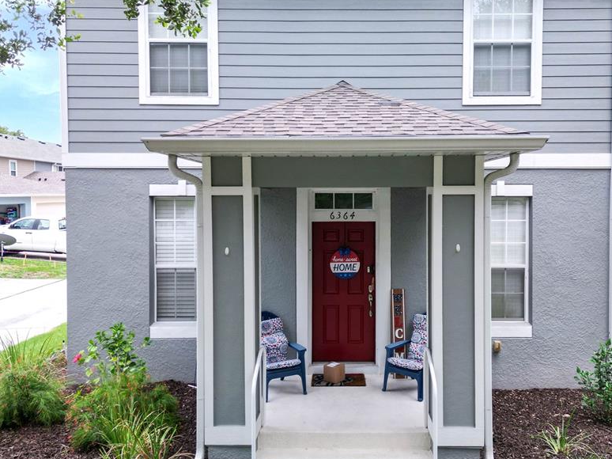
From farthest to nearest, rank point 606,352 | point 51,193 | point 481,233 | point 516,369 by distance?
point 51,193, point 516,369, point 606,352, point 481,233

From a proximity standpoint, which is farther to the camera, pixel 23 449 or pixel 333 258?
pixel 333 258

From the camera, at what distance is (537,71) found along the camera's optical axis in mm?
5457

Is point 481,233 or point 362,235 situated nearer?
point 481,233

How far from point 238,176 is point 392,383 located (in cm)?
325

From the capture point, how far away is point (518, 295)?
5.77 meters

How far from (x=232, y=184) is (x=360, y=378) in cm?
311

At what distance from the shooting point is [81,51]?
19.2 feet

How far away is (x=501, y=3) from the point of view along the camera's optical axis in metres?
5.49

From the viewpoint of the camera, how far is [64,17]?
558cm

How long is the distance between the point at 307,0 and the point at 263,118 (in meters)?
2.53

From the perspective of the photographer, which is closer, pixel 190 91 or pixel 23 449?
pixel 23 449

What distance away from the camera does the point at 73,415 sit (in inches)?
183

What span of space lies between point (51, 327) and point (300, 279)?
20.7 feet

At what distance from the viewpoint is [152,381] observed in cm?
602

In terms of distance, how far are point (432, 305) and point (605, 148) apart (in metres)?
3.60

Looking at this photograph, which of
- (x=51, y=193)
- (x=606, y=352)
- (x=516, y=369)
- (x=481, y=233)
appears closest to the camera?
(x=481, y=233)

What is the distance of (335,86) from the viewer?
5.26 metres

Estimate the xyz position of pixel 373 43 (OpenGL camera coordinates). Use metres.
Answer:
(0.92, 2.53, -5.69)

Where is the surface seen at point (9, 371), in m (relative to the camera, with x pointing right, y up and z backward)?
(-3.15, -1.51, -4.97)

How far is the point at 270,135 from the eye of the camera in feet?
12.3

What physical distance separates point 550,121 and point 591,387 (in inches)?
131

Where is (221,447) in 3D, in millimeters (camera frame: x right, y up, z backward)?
(-779, -2045, -4243)
